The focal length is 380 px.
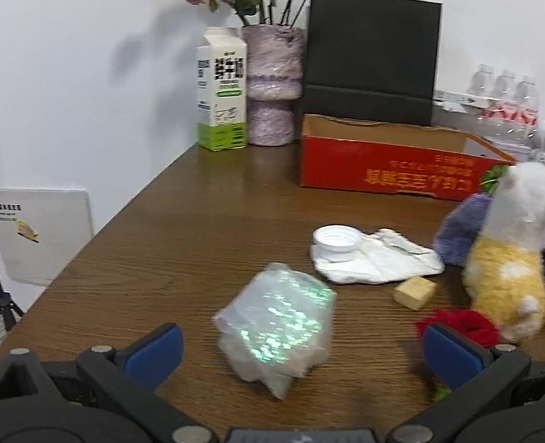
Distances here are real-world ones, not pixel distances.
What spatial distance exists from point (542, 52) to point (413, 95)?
420mm

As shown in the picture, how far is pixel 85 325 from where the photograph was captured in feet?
0.79

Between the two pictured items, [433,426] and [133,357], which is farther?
[133,357]

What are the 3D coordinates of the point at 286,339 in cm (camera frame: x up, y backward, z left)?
(-5.5, -17.1, -0.6)

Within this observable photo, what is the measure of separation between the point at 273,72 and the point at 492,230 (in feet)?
1.75

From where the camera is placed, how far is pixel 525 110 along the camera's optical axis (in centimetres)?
70.6

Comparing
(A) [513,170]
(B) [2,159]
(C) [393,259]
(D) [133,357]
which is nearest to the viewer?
(D) [133,357]

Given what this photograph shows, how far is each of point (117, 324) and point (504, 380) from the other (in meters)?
0.24

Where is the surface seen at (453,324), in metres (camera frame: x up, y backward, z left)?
(-0.059, -0.193, -0.103)

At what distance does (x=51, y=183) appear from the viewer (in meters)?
0.94

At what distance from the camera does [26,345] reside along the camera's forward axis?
213 millimetres

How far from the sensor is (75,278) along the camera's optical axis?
0.29m

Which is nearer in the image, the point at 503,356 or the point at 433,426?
the point at 433,426

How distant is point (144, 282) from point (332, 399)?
179 millimetres

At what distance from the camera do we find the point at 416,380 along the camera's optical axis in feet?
0.66

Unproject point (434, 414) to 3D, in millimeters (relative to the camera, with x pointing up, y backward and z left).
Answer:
(-38, -63, -31)

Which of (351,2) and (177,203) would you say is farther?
(351,2)

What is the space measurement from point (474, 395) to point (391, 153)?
1.450 ft

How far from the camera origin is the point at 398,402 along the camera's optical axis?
0.610 feet

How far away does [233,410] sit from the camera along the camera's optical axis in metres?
0.18

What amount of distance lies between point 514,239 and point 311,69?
0.55 meters

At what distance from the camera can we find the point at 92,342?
22.5 cm

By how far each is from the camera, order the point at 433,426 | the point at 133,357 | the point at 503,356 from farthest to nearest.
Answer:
the point at 133,357 → the point at 503,356 → the point at 433,426
